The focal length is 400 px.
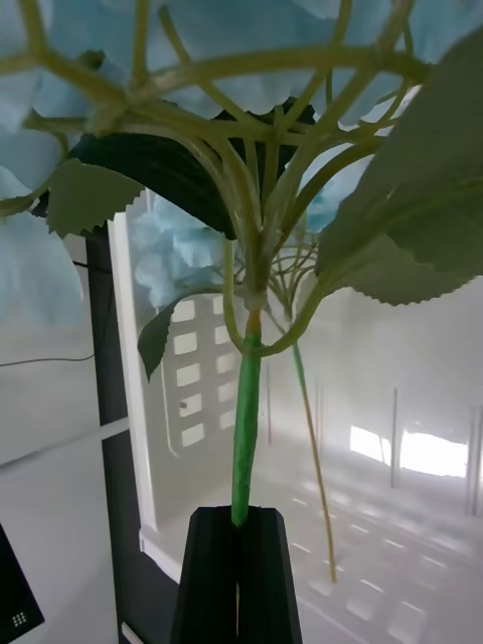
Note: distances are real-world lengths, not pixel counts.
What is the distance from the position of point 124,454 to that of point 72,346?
653 mm

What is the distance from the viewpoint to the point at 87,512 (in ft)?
7.061

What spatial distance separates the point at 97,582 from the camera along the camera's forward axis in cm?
225.6

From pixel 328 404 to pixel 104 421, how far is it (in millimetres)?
1921

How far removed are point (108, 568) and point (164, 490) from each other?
2507mm

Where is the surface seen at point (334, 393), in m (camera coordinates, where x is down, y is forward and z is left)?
(0.054, 0.295, -0.071)

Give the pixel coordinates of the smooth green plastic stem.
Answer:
(245,442)

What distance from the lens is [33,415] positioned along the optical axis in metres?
1.727

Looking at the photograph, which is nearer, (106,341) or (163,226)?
(163,226)

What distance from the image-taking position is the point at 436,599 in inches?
9.10

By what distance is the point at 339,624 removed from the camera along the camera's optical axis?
22.3 centimetres

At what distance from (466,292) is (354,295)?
6.9cm

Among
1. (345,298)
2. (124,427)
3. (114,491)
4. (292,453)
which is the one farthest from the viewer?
(114,491)

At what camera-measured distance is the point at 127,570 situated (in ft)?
7.480

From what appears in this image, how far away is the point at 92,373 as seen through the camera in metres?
1.943

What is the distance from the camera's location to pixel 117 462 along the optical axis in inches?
84.34

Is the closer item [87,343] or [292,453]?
[292,453]

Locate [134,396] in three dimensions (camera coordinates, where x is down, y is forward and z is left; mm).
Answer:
(54, 283, 75)
